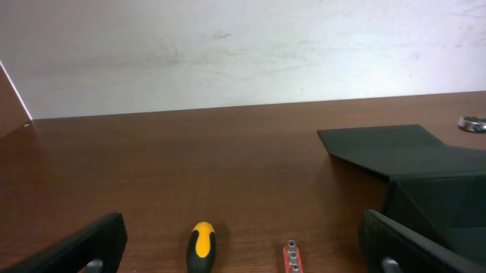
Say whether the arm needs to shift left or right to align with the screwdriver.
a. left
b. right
a.
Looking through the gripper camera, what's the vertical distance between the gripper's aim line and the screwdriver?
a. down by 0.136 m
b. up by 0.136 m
a.
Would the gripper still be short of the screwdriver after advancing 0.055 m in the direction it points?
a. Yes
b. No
a.
